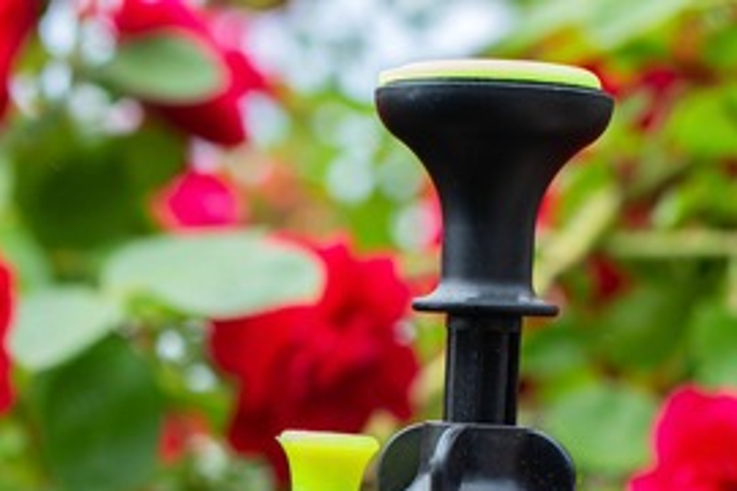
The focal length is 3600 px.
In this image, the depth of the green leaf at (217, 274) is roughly 34.3 inches.
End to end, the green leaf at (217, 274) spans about 2.1 inches.
